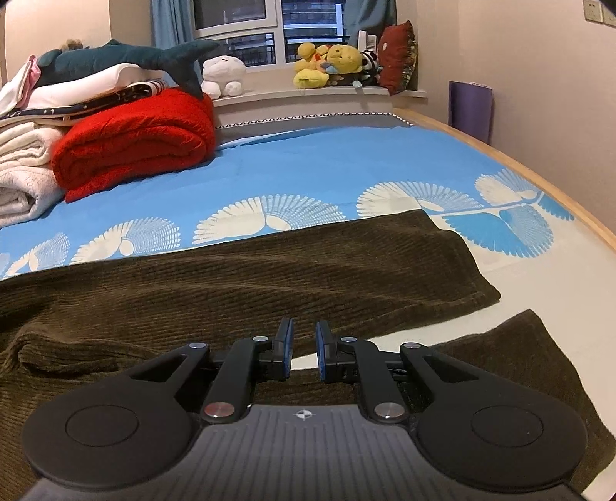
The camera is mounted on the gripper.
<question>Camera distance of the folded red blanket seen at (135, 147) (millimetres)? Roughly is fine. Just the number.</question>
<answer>703</answer>
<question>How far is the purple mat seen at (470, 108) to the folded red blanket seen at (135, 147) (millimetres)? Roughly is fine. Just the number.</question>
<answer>1284</answer>
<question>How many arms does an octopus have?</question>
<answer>An octopus has eight arms.</answer>
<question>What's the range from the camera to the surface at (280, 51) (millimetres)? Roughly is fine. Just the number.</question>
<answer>1701</answer>
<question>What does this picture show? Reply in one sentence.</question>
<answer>A black two-fingered gripper is in front of a bed with a dark brown cloth spread over a blue and white patterned sheet, with folded bedding and plush toys behind it.</answer>
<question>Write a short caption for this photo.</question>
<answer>A robot gripper faces a bed covered with soft bedding.</answer>
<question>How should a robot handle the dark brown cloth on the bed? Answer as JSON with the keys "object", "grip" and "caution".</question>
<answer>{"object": "dark brown cloth", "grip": "pinch an edge or corner between the two fingers", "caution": "lift slowly and avoid catching the sheet underneath"}</answer>
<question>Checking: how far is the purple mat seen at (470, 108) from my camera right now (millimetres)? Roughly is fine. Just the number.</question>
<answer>978</answer>
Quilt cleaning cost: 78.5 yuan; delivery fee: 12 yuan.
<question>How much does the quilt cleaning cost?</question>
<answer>78.5 yuan</answer>
